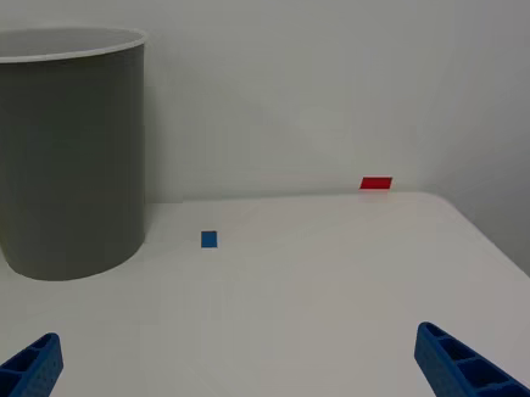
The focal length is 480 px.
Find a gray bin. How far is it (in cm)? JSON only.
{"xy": [59, 155], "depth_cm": 42.0}
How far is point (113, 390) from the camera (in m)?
0.366
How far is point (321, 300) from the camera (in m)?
0.465
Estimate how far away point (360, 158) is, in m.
0.661
